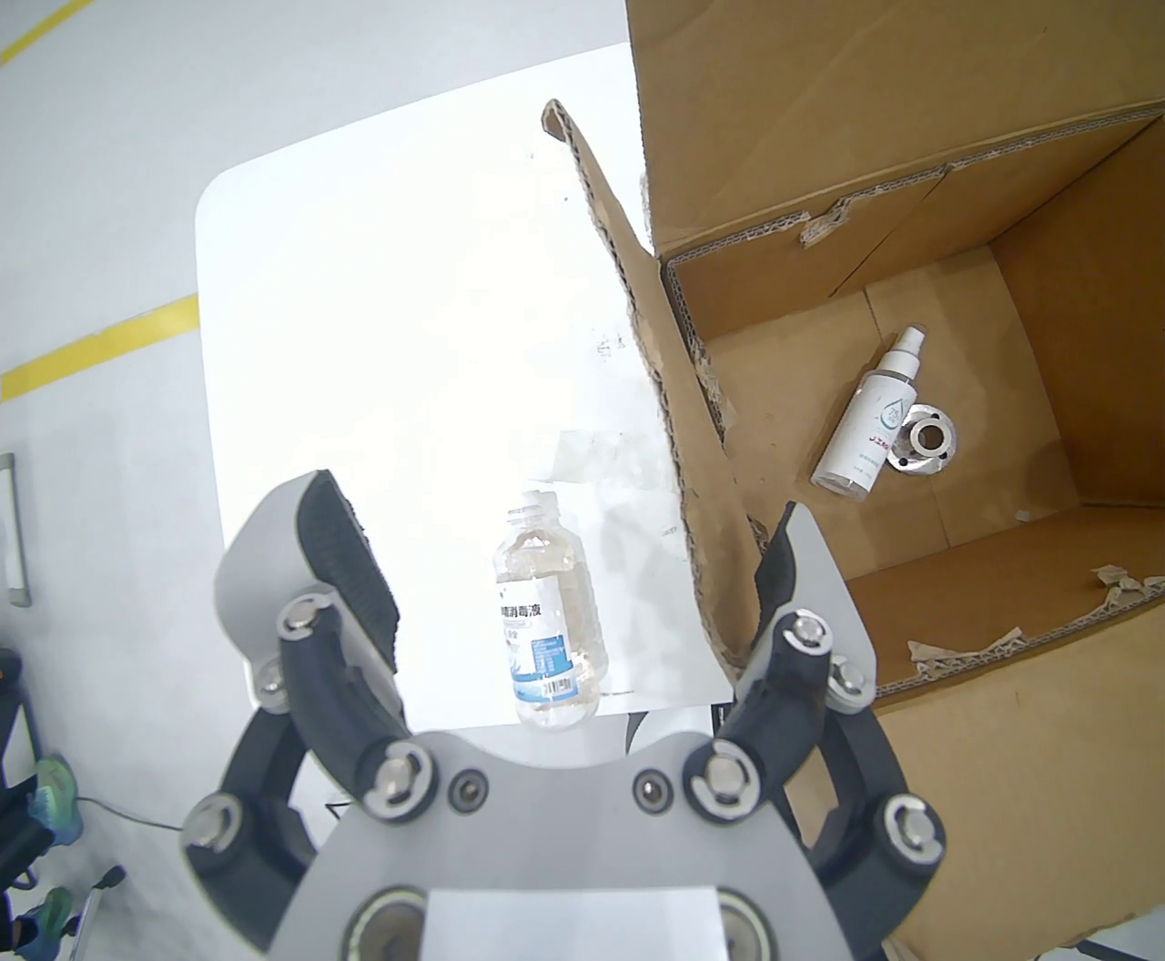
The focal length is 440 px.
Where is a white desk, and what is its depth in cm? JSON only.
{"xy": [411, 319], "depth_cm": 39.8}
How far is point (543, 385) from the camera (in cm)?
38.2
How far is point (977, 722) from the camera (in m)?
0.166
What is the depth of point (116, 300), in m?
1.158
